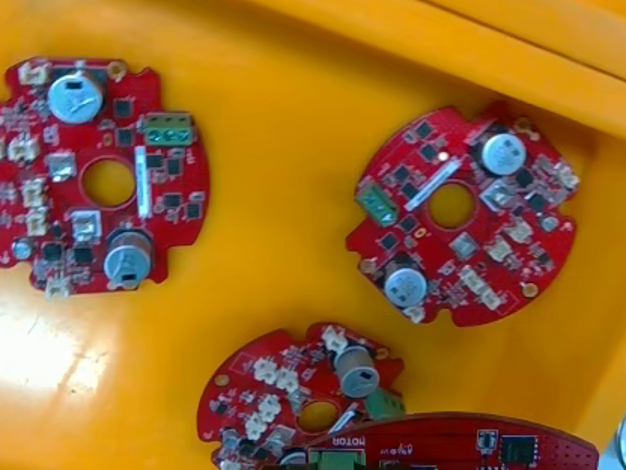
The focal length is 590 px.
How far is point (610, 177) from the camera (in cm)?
23.6
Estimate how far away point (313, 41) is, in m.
0.220
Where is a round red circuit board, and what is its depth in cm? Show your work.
Location: (262, 401)
Edges: (198, 430), (387, 351)
Span in pixels = √((387 − 198)² + (430 − 351)²) = 205 px
Real span ≈ 8.9 cm
Distance from the camera = focal length × real span ÷ span in pixels = 590 × 8.9 ÷ 205 = 25.6 cm
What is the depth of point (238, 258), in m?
0.246
